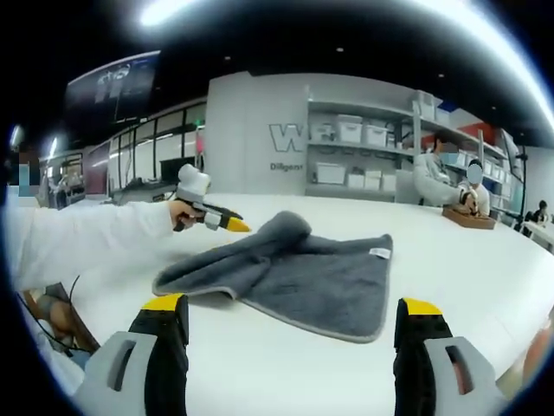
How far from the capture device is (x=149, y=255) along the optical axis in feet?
1.226

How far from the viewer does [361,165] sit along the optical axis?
2.627 meters

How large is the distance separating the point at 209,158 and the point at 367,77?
3.015 metres

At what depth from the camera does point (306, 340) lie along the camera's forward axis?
0.649ft

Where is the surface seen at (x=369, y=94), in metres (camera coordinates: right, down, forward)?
(1.336, -1.982, 2.286)

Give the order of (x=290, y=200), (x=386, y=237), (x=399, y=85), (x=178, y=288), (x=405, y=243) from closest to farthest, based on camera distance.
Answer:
(x=178, y=288)
(x=386, y=237)
(x=405, y=243)
(x=290, y=200)
(x=399, y=85)

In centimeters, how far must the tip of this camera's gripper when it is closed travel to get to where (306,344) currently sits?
12.5

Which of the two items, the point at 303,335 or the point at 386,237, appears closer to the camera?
the point at 303,335

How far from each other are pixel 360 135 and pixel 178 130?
12.014ft

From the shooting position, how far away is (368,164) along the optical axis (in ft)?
8.557

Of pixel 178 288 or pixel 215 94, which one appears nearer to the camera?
pixel 178 288

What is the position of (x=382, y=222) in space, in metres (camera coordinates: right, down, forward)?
(0.394, 0.025, 0.690)

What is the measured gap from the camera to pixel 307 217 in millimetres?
739

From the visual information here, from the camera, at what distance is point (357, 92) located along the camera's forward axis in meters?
2.310

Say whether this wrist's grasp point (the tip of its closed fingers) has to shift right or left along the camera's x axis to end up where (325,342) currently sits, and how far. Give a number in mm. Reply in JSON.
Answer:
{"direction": "right", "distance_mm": 38}

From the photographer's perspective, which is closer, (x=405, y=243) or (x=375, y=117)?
(x=405, y=243)

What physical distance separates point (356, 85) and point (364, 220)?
2.790m

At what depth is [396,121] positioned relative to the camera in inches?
89.52

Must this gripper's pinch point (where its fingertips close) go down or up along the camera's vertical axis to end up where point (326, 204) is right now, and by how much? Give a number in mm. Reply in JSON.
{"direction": "up", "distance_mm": 122}

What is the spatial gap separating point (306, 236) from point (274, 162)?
2530 mm

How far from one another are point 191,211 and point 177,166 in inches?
131.47

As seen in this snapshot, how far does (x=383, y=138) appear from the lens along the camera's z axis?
190.5 centimetres

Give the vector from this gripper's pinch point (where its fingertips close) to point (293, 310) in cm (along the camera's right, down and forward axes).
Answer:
(-0.3, 8.6, 12.0)

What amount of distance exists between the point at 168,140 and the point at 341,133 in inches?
146.94

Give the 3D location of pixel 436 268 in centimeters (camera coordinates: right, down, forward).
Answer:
(37.2, 13.0, 32.9)

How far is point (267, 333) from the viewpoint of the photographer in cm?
20.9

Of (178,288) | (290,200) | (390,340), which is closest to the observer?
(390,340)
